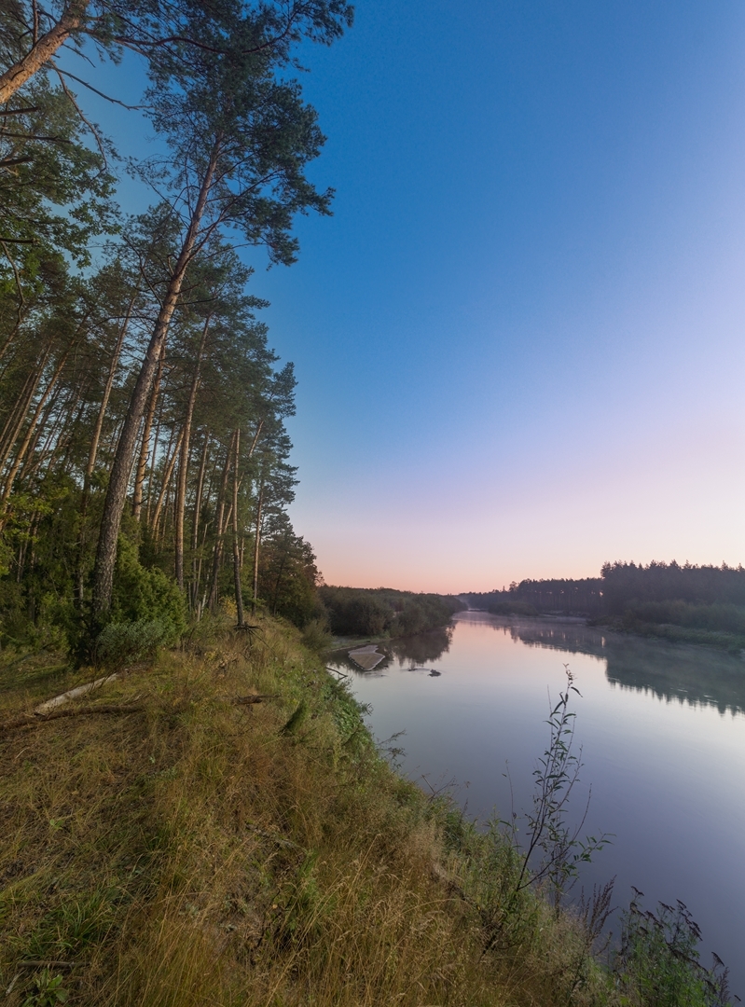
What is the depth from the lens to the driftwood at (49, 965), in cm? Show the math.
Edges: (16, 965), (81, 964)
True size parallel to the image plane: about 31.3 cm
Apparent size = sqrt((81 - 16)^2 + (965 - 964)^2) = 65 px
Focal length: about 410 px
Distance from the camera = focal length * true size / apparent size = 410 * 31.3 / 65 = 197.4 cm
